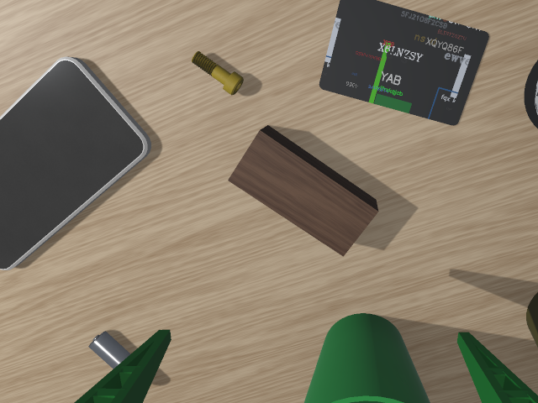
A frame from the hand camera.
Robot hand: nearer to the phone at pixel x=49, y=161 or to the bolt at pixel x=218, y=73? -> The bolt
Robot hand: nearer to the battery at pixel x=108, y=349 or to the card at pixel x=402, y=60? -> The card
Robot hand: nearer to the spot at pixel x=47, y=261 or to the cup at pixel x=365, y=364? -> The cup at pixel x=365, y=364
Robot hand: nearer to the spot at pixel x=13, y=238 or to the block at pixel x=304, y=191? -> The block at pixel x=304, y=191
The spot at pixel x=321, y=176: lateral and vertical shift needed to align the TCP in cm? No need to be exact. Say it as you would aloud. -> Right: zero centimetres, up: four centimetres
